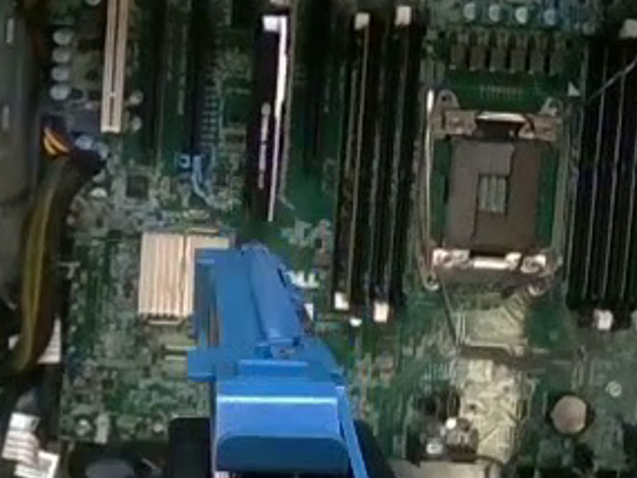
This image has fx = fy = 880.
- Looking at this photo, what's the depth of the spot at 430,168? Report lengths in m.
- 0.462 m
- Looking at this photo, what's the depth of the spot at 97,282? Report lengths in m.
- 0.447 m
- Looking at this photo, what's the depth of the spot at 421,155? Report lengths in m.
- 0.461 m
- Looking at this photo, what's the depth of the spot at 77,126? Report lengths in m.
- 0.431 m
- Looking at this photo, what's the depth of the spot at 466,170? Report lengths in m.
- 0.466 m
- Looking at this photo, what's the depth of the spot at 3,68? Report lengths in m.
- 0.351 m
